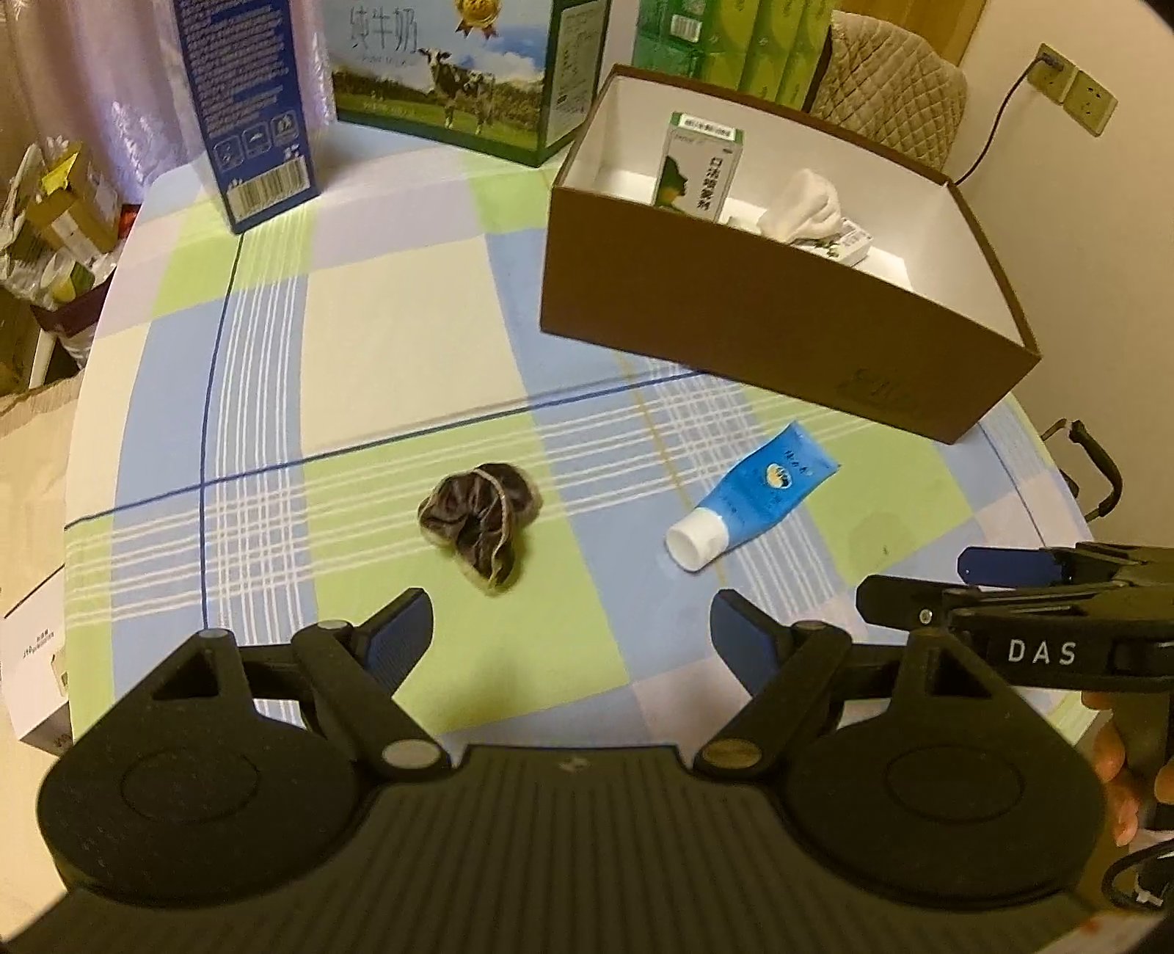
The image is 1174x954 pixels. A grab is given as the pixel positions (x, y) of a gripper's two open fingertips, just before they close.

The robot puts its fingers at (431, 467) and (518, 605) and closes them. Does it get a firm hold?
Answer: Yes

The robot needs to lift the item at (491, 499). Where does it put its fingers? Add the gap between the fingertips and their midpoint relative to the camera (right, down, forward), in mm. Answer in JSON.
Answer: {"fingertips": [[406, 512], [533, 543]], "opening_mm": 66, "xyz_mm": [-52, 31, 269]}

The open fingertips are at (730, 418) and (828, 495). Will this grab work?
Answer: No

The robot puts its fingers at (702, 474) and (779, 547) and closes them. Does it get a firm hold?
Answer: Yes

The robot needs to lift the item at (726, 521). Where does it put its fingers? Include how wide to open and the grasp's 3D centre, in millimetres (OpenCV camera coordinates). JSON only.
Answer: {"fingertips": [[714, 464], [785, 539]], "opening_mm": 64, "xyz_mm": [106, 22, 318]}

